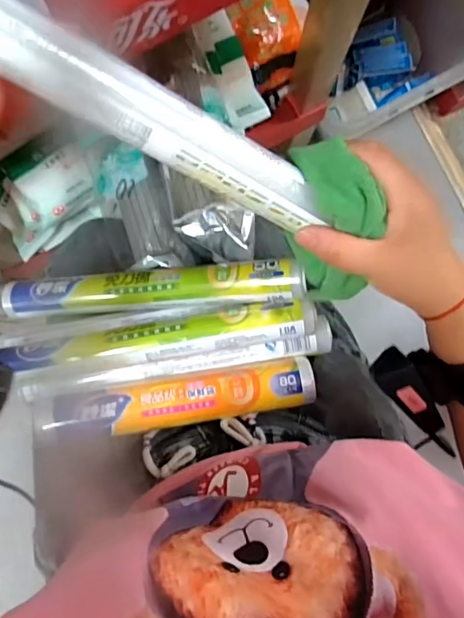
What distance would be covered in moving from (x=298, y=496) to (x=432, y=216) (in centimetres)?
19.3

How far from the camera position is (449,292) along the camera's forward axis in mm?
332

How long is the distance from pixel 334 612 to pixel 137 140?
253 millimetres

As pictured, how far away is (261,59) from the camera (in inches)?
26.53

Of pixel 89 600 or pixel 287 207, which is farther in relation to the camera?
pixel 287 207

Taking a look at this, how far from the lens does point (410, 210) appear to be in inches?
12.49

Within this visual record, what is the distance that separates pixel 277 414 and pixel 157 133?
297mm

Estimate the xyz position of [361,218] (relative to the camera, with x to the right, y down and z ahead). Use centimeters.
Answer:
(8.1, -5.6, 31.4)

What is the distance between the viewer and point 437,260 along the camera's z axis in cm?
32.7

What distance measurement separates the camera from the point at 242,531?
10.78 inches

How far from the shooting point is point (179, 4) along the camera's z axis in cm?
37.6

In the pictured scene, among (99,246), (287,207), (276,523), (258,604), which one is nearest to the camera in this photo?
(258,604)

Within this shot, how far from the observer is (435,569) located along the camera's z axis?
21.7 cm

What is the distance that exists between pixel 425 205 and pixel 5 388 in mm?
277

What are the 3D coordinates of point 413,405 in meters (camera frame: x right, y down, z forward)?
(0.138, 0.073, 0.380)

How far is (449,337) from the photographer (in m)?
0.35

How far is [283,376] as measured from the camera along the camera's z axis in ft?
1.50

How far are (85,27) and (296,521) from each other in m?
0.37

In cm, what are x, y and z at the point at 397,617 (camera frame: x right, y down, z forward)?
(7.0, 13.0, 21.2)

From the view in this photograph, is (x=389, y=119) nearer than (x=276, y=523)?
No

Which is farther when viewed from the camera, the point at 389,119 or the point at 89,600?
the point at 389,119

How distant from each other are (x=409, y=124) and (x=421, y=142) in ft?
0.14

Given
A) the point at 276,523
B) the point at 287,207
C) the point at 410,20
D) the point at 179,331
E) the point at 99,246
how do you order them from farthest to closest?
1. the point at 410,20
2. the point at 99,246
3. the point at 179,331
4. the point at 287,207
5. the point at 276,523
